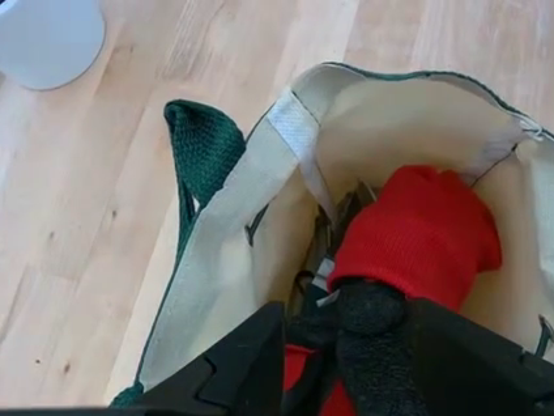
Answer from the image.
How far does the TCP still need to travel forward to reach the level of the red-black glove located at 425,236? 4.2 cm
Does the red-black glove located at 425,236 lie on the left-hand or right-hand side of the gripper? right
